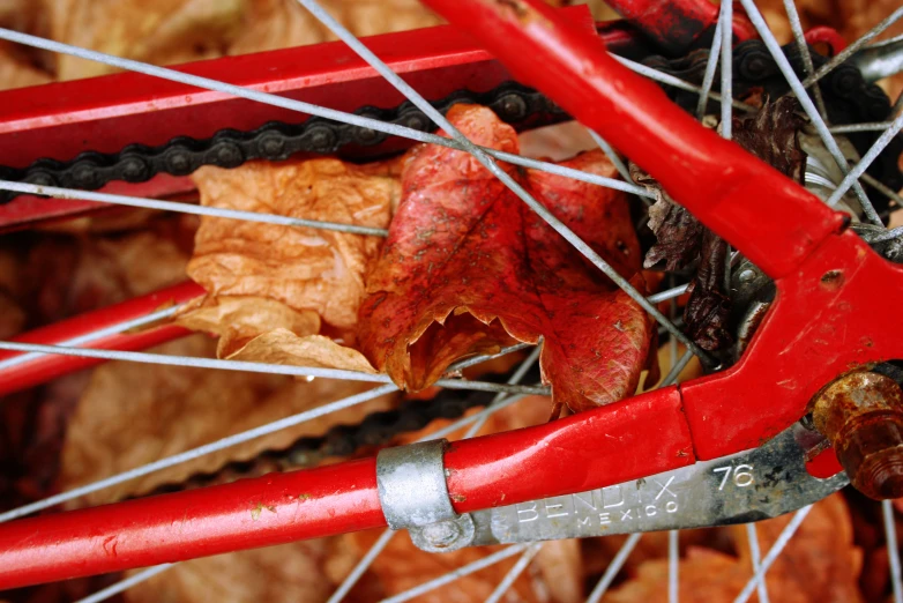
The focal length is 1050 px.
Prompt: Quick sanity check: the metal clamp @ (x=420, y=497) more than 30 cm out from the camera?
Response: No

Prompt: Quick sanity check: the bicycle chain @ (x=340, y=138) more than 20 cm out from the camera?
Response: Yes

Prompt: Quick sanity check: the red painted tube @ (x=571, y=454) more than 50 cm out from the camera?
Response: No

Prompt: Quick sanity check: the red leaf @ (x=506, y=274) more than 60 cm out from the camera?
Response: No

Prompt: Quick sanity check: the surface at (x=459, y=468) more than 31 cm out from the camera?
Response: No

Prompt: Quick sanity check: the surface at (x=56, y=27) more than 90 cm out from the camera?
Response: No

